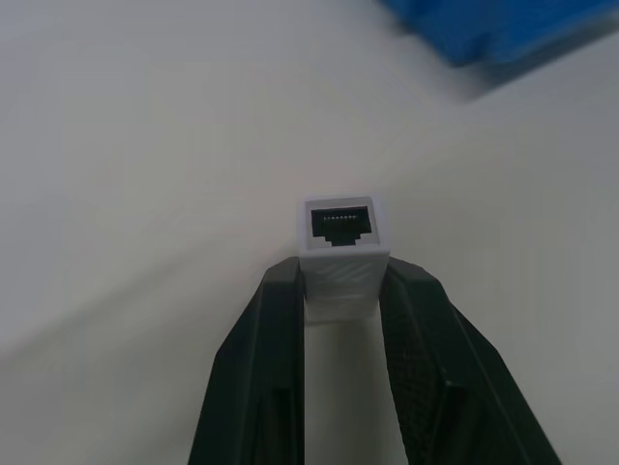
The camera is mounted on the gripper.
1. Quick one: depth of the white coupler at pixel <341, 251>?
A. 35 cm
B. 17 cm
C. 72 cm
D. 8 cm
D
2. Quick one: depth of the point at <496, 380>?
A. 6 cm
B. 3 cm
A
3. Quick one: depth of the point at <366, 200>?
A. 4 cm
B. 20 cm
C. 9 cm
C
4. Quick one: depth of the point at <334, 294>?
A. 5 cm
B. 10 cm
B
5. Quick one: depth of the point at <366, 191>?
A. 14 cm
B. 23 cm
A
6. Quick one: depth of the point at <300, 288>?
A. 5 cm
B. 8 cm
B
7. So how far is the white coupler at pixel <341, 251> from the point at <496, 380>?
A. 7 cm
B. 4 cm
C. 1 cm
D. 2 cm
B
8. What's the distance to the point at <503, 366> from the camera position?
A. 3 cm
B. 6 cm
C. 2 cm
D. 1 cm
B
